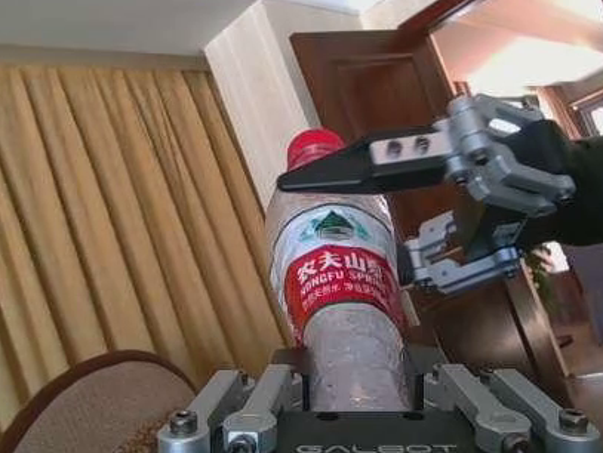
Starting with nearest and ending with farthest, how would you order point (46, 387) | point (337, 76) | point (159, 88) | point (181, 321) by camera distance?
point (46, 387) < point (337, 76) < point (181, 321) < point (159, 88)

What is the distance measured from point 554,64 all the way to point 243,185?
1.634 m

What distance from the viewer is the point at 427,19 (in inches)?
105.25

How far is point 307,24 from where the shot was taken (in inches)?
103.96

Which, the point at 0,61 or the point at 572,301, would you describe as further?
the point at 572,301

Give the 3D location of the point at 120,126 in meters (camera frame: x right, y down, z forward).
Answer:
(-0.857, -0.476, 2.815)

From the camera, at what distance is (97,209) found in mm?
2576

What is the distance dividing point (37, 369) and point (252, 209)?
1305mm

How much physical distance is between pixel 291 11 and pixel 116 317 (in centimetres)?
152.9

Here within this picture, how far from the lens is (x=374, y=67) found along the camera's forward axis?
252.0 centimetres

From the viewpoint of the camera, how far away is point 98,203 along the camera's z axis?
2.588 meters

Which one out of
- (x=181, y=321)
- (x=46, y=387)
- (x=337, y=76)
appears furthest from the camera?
(x=181, y=321)

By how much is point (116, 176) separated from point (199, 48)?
0.718 m

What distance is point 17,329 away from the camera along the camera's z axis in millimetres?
2218

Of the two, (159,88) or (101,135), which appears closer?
(101,135)

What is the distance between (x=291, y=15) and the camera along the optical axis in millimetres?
2578

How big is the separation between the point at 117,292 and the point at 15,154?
698mm

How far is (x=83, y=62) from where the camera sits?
2.708 metres

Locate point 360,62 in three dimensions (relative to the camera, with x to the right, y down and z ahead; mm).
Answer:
(255, -699, 2479)

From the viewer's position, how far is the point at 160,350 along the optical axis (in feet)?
8.368

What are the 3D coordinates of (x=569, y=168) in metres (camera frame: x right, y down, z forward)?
(0.112, -0.024, 0.238)

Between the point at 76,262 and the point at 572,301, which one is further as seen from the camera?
the point at 572,301

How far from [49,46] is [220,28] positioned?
712 millimetres
